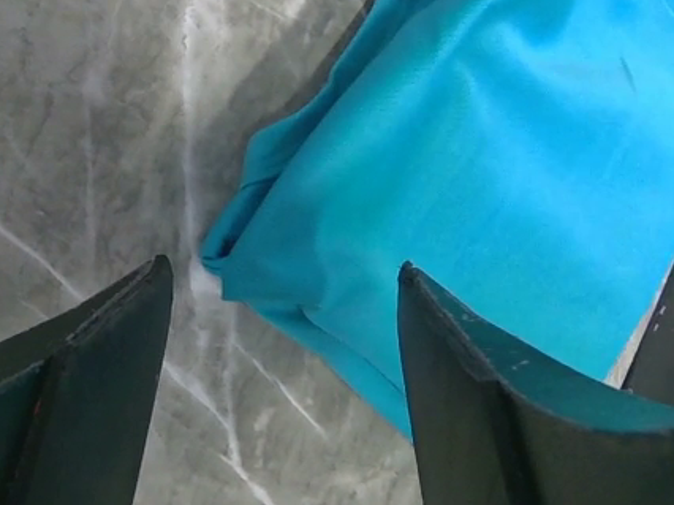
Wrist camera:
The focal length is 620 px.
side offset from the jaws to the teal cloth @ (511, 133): 76 mm right.
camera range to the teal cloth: 217 mm.
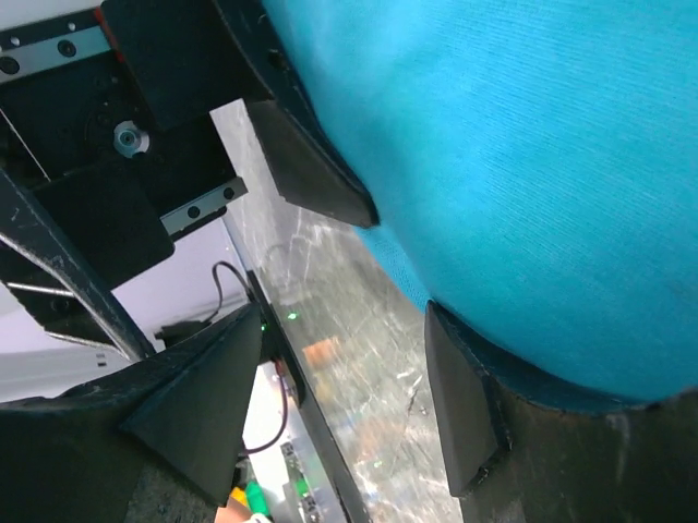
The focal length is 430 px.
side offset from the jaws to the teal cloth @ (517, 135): 39 mm right.
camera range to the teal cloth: 90 mm.
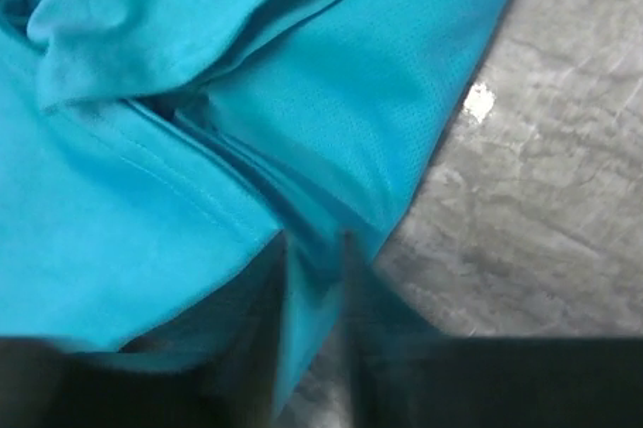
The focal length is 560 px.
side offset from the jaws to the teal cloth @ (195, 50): 43 mm left.
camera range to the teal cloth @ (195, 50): 192 mm.
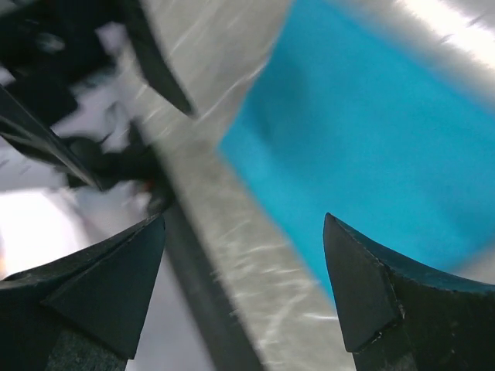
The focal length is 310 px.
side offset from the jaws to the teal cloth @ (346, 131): 86 mm right.
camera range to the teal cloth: 268 mm.
